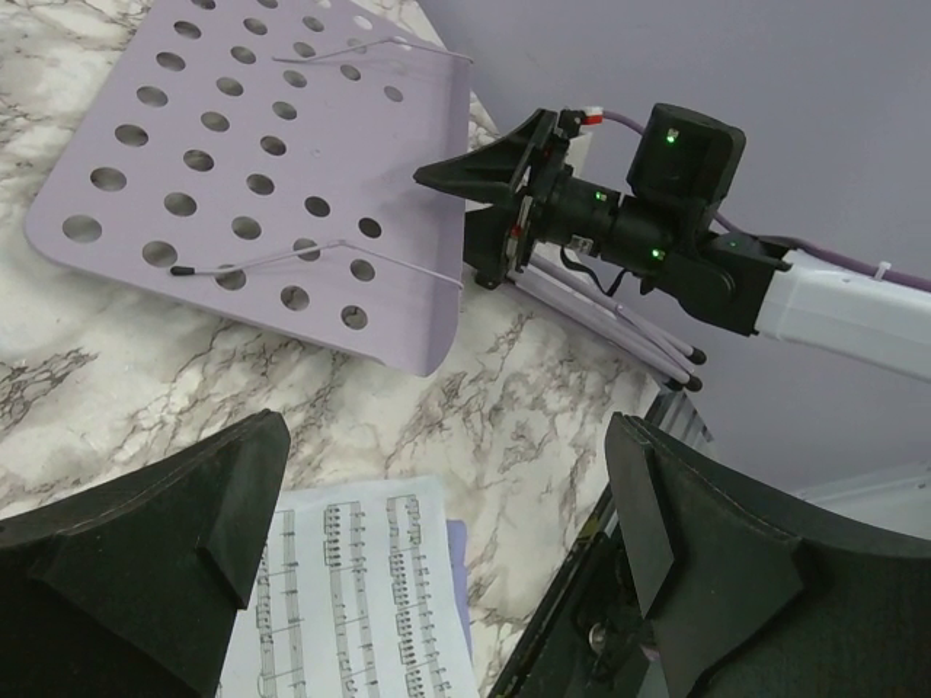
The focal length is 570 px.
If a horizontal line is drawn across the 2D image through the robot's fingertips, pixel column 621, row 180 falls above it.
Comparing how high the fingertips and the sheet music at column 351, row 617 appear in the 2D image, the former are higher.
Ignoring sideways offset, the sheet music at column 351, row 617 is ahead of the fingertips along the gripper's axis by 0.035m.
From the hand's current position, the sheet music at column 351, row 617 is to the left.
